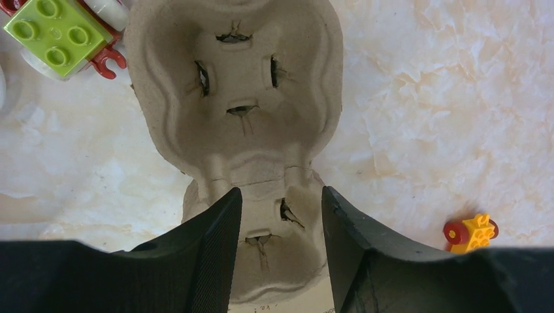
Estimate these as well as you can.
[request] What's the z-distance of the brown moulded-pulp cup carrier at [236, 98] from the camera?
[reply] 7.3 inches
[request] What's the z-distance of the green studded brick at [55, 39] from the camera?
[reply] 5.6 inches
[request] What's the z-distance of the surface at [306, 199] from the camera?
[reply] 7.9 inches
[request] What's the z-distance of the surface at [231, 75] from the camera?
[reply] 7.1 inches
